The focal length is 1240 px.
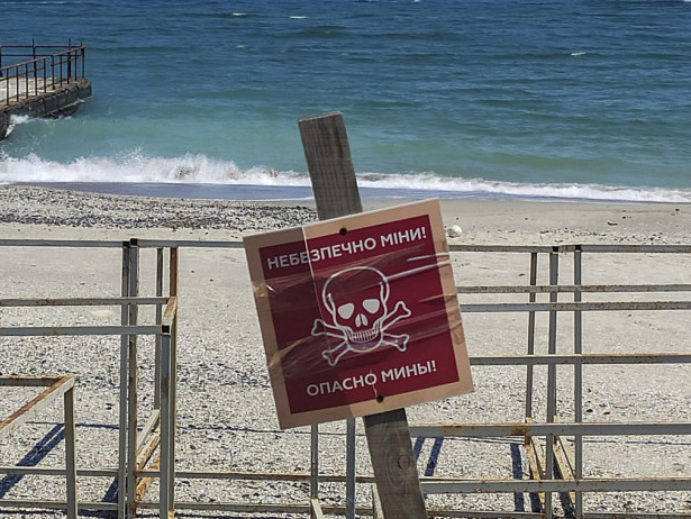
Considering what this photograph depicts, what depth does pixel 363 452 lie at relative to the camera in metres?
8.09

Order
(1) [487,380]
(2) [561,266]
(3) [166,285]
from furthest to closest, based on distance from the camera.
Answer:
(2) [561,266]
(3) [166,285]
(1) [487,380]

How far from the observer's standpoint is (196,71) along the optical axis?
4698 cm

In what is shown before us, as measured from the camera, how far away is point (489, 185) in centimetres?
2582

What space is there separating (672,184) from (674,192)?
118 centimetres

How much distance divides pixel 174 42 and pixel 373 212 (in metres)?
54.9

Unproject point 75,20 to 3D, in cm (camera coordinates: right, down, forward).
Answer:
(-1536, -1364, 6932)

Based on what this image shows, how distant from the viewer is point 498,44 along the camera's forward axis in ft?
183

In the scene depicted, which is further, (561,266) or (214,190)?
(214,190)

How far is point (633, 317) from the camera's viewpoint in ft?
40.9

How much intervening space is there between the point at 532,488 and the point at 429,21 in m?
63.5

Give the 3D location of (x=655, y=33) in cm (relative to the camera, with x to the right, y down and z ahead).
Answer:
(1475, -1084, 6047)

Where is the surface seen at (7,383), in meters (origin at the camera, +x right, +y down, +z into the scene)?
(-1.13, 0.42, 4.08)

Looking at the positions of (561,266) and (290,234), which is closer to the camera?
(290,234)

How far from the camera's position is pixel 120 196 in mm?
22456

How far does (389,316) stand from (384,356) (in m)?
0.10

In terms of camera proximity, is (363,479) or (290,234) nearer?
(290,234)

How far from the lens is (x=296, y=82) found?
44050mm

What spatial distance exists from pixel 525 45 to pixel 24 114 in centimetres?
3061

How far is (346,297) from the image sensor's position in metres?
2.92

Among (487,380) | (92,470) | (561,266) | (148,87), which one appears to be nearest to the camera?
(92,470)

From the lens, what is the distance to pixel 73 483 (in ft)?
13.9

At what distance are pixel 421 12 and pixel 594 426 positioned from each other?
69300 millimetres
